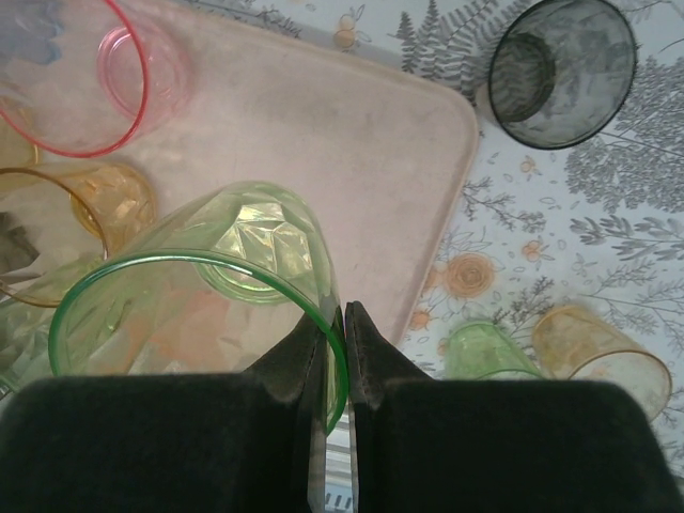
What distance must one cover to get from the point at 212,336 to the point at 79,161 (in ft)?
0.72

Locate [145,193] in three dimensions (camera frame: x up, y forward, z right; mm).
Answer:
(45, 306, -145)

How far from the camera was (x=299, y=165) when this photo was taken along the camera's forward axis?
30.4cm

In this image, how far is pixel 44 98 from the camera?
292mm

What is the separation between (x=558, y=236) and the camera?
32.2 cm

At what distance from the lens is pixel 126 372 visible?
0.14 m

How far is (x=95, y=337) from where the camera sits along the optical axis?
12.7 centimetres

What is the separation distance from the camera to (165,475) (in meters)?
0.03

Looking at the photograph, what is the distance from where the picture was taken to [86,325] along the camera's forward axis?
0.399ft

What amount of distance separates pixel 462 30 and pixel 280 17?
119 mm

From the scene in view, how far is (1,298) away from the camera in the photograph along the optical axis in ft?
0.82

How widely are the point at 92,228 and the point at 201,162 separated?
101 millimetres

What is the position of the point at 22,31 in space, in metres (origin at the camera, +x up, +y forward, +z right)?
(0.148, 0.276, -0.213)

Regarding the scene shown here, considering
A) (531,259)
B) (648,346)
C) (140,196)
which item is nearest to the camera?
(140,196)

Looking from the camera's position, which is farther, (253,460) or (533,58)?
(533,58)

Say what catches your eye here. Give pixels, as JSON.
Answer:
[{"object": "dark grey glass", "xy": [561, 70]}, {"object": "green glass", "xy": [235, 267]}]

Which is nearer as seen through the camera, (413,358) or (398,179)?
(398,179)

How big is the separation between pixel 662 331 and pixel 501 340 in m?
0.15
